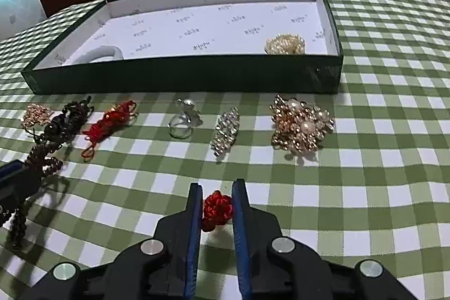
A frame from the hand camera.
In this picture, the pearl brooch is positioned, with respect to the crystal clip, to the right.
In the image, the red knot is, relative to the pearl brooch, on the left.
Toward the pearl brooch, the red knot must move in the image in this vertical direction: up.
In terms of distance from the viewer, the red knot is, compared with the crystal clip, closer.
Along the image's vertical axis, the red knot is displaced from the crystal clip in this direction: down.
